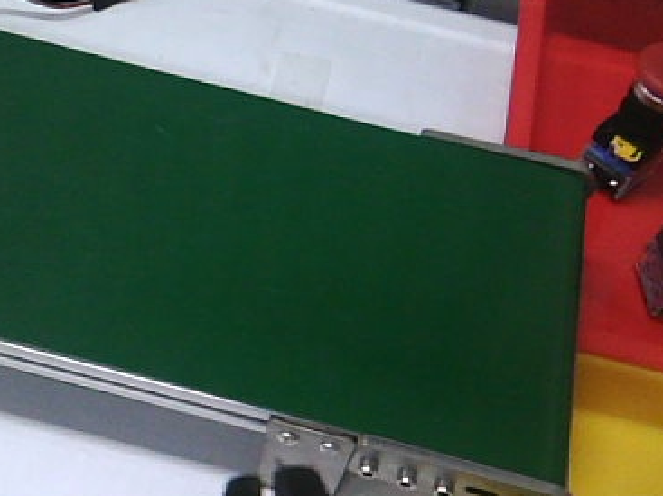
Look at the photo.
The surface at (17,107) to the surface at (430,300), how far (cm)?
19.5 cm
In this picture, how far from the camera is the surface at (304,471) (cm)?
11.0 cm
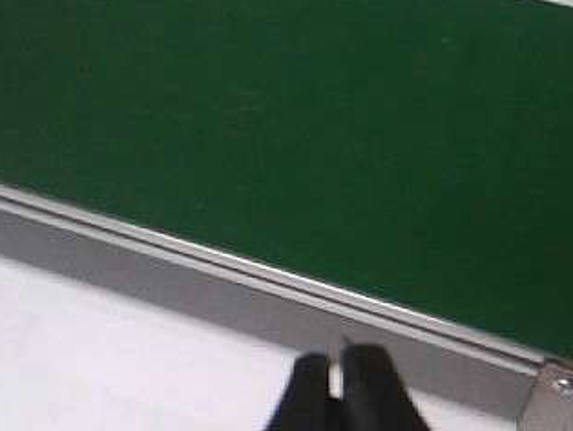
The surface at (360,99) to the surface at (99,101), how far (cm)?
10.1 cm
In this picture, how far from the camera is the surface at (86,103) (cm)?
35.0 cm
